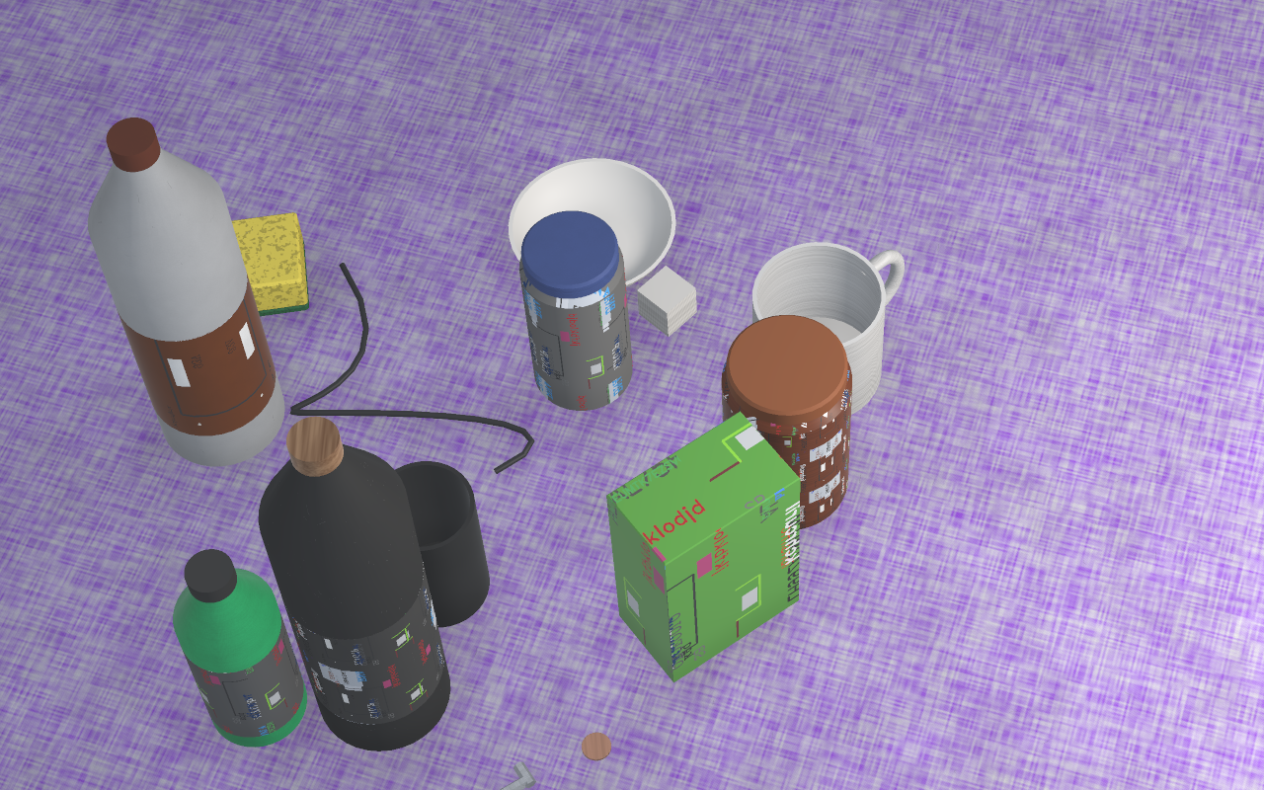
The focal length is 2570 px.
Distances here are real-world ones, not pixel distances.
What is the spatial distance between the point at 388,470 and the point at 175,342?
0.787ft

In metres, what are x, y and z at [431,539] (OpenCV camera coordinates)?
(-0.137, 0.098, 1.749)

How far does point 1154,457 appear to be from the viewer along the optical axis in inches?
69.54

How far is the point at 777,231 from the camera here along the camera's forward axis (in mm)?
1888

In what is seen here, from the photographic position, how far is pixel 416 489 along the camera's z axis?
169.2 centimetres

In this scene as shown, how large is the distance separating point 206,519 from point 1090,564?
604 millimetres

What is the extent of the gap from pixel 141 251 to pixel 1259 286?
2.597 feet

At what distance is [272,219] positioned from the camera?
6.131 feet

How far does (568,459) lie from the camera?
178.8 cm

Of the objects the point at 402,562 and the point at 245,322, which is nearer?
the point at 402,562

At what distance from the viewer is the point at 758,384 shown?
1.639 m

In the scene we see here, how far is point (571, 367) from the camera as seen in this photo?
5.767 feet

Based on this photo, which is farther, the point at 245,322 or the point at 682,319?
the point at 682,319

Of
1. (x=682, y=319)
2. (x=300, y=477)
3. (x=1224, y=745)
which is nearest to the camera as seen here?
(x=300, y=477)

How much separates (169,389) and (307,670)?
0.751ft

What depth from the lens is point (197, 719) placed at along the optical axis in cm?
169.1

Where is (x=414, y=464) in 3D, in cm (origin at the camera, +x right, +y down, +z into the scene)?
(-14.1, 4.5, 167.0)
